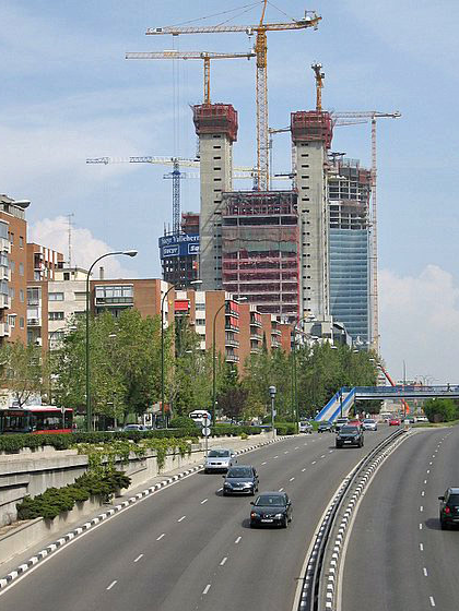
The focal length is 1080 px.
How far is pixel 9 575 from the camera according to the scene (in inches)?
1386

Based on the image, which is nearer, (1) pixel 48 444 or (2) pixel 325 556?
(2) pixel 325 556

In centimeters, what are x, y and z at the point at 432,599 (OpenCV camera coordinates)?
(616, 896, 3247)

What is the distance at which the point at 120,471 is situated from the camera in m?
57.2

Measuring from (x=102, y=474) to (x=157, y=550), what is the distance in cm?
1562

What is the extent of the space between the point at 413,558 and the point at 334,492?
676 inches

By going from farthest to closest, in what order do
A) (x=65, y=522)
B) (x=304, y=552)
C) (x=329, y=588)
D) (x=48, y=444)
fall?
1. (x=48, y=444)
2. (x=65, y=522)
3. (x=304, y=552)
4. (x=329, y=588)

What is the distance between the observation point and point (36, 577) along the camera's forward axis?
117ft

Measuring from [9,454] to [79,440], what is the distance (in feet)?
31.7

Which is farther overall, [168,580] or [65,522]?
[65,522]

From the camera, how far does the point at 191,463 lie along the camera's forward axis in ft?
241

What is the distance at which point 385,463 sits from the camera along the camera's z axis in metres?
72.5

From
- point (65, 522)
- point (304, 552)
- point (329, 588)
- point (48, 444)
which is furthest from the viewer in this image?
point (48, 444)

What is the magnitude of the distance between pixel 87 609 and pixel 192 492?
27.0 m

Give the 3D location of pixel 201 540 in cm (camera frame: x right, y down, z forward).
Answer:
(-111, 934, 4259)

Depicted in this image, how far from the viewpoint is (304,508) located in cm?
5100

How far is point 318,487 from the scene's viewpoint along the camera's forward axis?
59.0 meters

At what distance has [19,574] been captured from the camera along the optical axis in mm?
36032

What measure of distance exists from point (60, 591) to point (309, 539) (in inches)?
508

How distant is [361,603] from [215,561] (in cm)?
771

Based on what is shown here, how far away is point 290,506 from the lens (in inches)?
1843

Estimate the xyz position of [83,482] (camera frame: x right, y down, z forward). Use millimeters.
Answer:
(-7194, 8762, 53155)

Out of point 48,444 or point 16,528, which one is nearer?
point 16,528
